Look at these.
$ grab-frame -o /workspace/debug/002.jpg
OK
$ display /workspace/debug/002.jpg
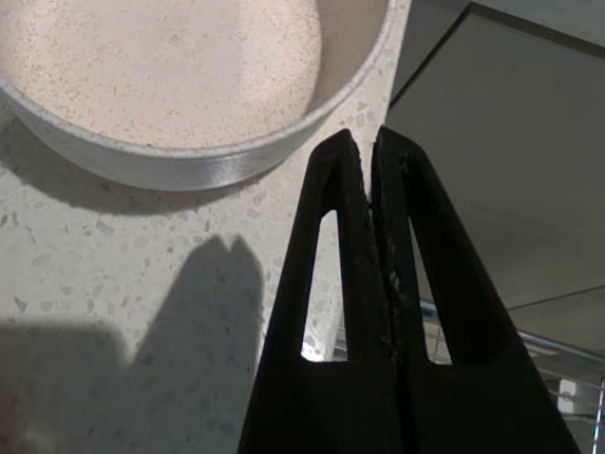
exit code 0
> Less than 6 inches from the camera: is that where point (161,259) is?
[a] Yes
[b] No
b
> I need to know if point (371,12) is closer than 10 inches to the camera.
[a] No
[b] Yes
b
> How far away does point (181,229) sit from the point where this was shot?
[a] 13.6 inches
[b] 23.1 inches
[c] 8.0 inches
c
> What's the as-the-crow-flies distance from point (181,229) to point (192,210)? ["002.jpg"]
0.3 inches
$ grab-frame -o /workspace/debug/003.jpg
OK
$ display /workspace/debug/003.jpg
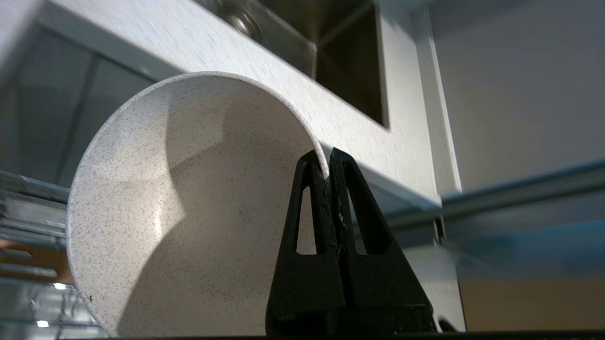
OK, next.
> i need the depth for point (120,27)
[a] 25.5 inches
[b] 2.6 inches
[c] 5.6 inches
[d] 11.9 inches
d
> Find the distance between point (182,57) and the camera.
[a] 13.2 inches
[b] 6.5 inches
a
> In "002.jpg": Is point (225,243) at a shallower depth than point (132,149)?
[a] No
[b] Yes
a
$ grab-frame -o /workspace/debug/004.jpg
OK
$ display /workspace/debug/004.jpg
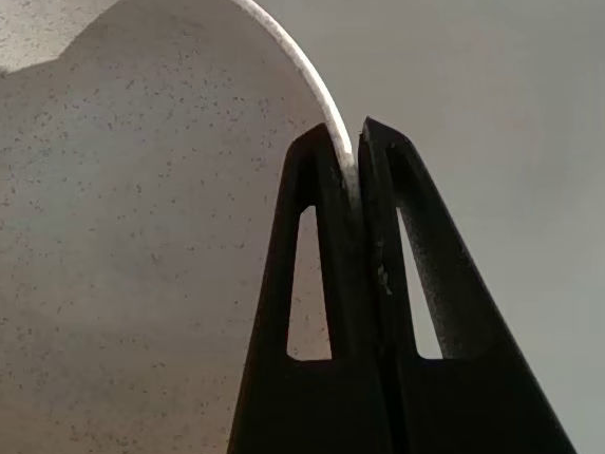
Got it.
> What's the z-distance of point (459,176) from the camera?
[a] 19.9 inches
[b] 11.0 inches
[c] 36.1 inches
b
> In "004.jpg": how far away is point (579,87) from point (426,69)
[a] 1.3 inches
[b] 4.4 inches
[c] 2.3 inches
c
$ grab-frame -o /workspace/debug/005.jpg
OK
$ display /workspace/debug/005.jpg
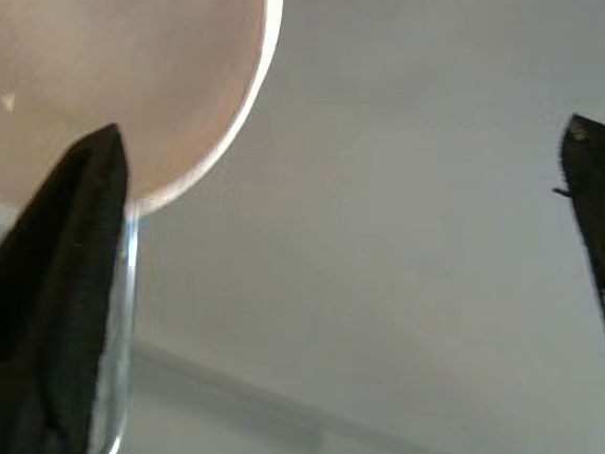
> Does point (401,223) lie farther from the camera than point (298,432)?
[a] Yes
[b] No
b
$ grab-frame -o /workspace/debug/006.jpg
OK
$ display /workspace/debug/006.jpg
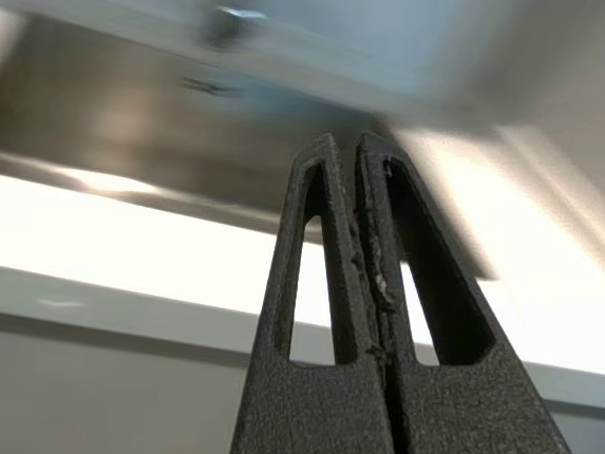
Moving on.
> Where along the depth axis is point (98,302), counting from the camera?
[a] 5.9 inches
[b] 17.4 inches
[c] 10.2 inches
b
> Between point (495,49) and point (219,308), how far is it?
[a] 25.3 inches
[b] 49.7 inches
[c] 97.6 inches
a
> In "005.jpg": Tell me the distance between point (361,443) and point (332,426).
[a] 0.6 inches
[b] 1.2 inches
a
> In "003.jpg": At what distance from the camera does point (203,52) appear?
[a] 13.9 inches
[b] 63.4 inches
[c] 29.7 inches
a
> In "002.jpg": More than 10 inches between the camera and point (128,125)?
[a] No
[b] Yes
a
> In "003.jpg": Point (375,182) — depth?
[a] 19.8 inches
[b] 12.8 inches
a
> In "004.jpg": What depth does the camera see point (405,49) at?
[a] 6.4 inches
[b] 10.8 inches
b
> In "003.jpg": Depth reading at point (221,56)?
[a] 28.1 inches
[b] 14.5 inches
b
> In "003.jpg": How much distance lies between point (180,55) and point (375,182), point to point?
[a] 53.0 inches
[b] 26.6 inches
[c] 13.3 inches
c
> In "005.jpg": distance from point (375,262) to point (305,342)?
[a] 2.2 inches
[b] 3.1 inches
a
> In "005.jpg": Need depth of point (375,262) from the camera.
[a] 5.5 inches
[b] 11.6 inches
b
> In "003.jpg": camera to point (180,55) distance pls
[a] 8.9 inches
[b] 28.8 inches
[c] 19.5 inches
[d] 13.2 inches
d
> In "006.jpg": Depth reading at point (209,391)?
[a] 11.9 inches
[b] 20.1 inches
b
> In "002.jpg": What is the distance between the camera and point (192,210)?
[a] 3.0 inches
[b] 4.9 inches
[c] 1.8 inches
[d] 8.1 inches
d
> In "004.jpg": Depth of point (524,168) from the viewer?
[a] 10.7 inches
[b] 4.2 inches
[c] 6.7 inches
a
